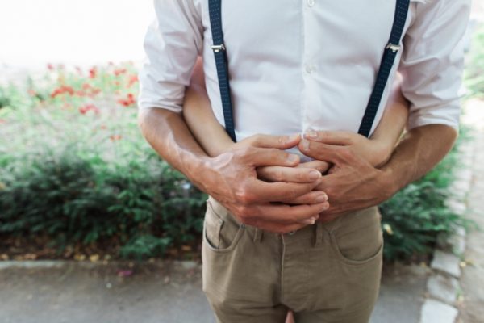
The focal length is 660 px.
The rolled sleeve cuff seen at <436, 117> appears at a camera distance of 1.27 m.
